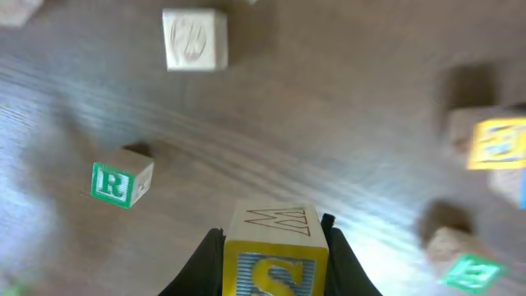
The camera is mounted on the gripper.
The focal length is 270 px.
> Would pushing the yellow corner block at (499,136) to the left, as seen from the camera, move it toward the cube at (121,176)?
yes
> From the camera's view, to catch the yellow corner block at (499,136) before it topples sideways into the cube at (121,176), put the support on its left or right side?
left
